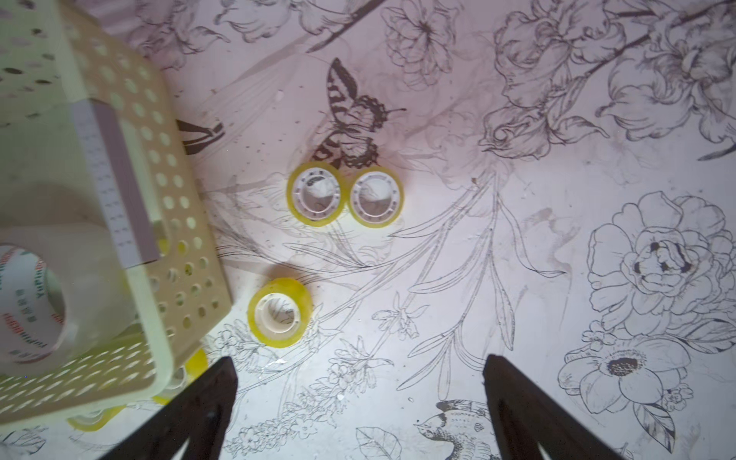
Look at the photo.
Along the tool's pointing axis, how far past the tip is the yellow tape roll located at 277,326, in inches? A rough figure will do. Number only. 4
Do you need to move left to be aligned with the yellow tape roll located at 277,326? Yes
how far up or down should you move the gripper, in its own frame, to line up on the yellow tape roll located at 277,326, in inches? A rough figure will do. down 3
